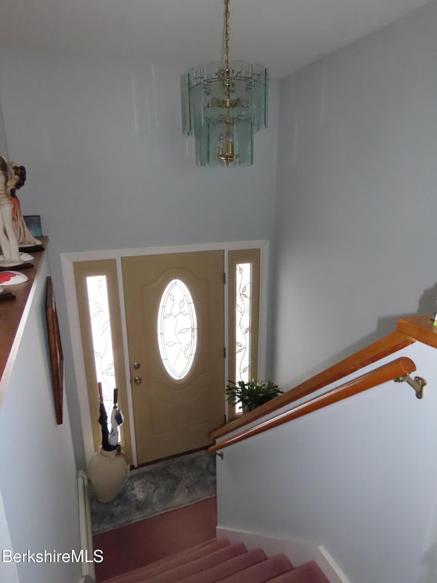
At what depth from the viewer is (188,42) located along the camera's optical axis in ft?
7.37

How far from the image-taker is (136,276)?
10.0ft

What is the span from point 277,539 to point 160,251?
2127 mm

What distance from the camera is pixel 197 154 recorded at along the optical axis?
293 cm

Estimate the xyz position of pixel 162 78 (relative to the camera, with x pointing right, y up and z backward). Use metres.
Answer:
(-0.41, 1.56, -2.72)

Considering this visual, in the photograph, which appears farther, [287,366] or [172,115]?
[287,366]

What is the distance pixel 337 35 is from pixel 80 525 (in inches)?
137

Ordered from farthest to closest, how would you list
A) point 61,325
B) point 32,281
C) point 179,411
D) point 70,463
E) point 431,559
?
1. point 179,411
2. point 61,325
3. point 70,463
4. point 32,281
5. point 431,559

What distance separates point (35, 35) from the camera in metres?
2.15

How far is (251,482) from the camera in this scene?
85.4 inches

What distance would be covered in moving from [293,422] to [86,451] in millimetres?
2331

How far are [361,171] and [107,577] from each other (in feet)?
10.6

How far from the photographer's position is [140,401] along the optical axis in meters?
3.36

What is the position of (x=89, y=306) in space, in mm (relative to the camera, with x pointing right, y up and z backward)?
(-1047, -122, -2996)

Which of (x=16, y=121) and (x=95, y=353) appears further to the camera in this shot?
(x=95, y=353)

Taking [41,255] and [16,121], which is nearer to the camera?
[41,255]

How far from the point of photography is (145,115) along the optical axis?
2754 millimetres

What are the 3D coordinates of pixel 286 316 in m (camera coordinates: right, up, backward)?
(0.62, -0.23, -3.37)

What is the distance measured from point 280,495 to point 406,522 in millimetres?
866

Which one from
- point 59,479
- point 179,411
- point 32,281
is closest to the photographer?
point 32,281

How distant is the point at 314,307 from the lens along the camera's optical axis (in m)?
2.95

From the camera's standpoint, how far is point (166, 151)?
2867 millimetres

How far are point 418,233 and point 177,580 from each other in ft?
7.21
